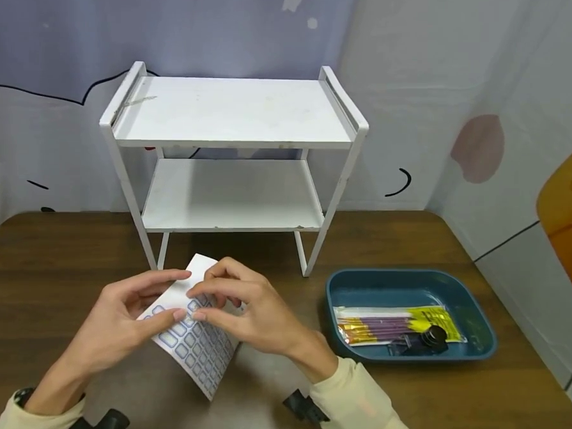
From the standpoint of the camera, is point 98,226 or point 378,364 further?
point 98,226

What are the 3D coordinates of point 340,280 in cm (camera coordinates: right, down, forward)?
(10.3, 14.2, 62.5)

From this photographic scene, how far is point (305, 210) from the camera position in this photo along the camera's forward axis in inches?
20.93

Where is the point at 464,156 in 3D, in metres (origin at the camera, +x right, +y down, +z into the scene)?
(0.384, -0.139, 0.730)

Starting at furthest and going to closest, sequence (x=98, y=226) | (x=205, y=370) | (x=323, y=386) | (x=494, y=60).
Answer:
(x=98, y=226), (x=494, y=60), (x=205, y=370), (x=323, y=386)

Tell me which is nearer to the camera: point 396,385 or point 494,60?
point 396,385

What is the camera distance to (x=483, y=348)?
545 millimetres

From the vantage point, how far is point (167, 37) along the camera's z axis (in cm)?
44.2

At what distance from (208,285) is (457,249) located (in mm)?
619

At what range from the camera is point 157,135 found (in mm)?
348

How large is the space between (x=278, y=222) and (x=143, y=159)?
325 millimetres

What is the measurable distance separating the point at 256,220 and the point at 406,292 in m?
0.338

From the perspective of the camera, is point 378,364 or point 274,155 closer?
point 378,364

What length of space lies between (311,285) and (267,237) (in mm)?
153

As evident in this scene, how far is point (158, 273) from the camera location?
0.308m

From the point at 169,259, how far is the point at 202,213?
18.0 cm

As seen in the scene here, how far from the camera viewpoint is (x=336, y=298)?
0.607 m

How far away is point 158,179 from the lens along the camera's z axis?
546mm

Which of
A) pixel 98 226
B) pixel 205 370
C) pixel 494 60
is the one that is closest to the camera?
pixel 205 370

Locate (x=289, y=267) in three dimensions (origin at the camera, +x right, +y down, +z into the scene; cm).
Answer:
(0.5, 12.0, 65.1)

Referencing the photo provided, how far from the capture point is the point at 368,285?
2.051ft

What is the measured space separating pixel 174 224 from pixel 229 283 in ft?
0.676

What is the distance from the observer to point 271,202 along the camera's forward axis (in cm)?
53.5
